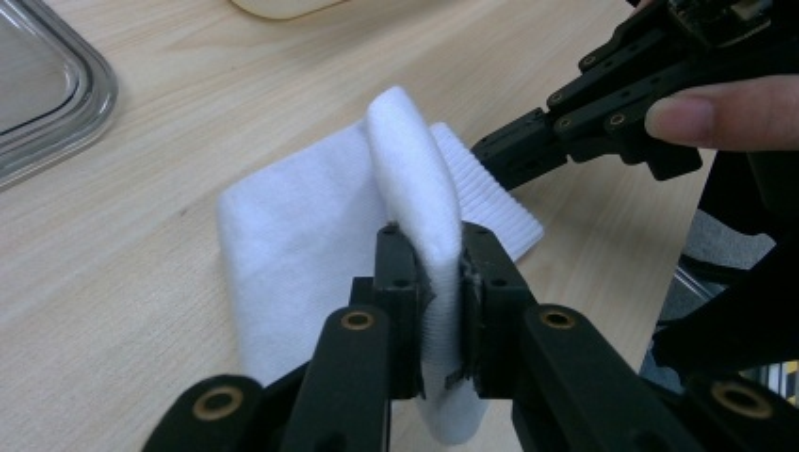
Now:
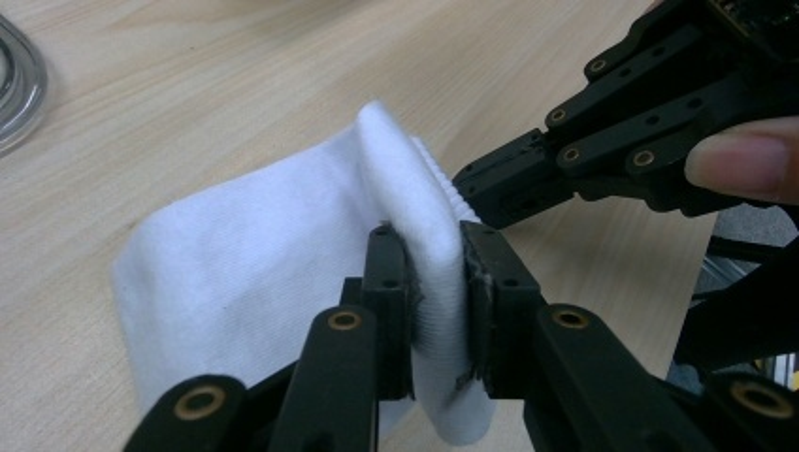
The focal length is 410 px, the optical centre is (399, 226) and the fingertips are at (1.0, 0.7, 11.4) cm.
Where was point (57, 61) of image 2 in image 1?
[124, 75]
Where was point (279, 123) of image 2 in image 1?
[307, 132]
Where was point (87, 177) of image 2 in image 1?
[147, 172]
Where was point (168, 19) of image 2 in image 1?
[214, 43]
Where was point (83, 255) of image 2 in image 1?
[144, 235]
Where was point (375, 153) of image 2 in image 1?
[384, 151]
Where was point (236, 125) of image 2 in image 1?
[270, 132]
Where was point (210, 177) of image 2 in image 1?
[247, 173]
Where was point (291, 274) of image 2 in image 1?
[322, 250]
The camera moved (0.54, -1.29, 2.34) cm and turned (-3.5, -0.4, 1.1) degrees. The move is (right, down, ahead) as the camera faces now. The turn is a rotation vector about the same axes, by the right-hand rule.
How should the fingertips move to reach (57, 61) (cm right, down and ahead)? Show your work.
Same point in image 1: (124, 75)
Lens distortion: small
Corrected for the turn = (124, 75) rotated by (3.5, 0.4, -1.1) degrees = (118, 52)
Parallax in x = 118 − 57 = 61 px
Pixels from centre = 118 − 399 = -281 px
Depth = (focal length × move right − pixels from centre × move ahead) / parallax = (410 × 0.54 − (-281) × 2.34) / 61 = (221.4 − (-657.54)) / 61 = 878.94 / 61 = 14.4 cm
Right of the camera = (x − centre x) × depth / focal length = (57 − 399) × 14.4 / 410 = -12.0 cm
Down from the camera = (y − centre y) × depth / focal length = (61 − 226) × 14.4 / 410 = -5.8 cm
From the fingertips = (right, down, depth) − fingertips = (-12.0, -5.8, 14.4) − (1.0, 0.7, 11.4) = (-13.0, -6.5, 3.0) cm
Is that point where the fingertips would close? no
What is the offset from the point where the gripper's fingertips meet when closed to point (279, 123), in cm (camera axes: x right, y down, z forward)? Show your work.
Same point in image 1: (307, 132)
Lens distortion: small
Corrected for the turn = (307, 132) rotated by (3.5, 0.4, -1.1) degrees = (307, 107)
Parallax in x = 307 − 279 = 28 px
Pixels from centre = 307 − 399 = -92 px
Depth = (focal length × move right − pixels from centre × move ahead) / parallax = (410 × 0.54 − (-92) × 2.34) / 28 = (221.4 − (-215.28)) / 28 = 436.68 / 28 = 15.6 cm
Right of the camera = (x − centre x) × depth / focal length = (279 − 399) × 15.6 / 410 = -4.6 cm
Down from the camera = (y − centre y) × depth / focal length = (123 − 226) × 15.6 / 410 = -3.9 cm
From the fingertips = (right, down, depth) − fingertips = (-4.6, -3.9, 15.6) − (1.0, 0.7, 11.4) = (-5.6, -4.6, 4.2) cm
Is that point where the fingertips would close? no
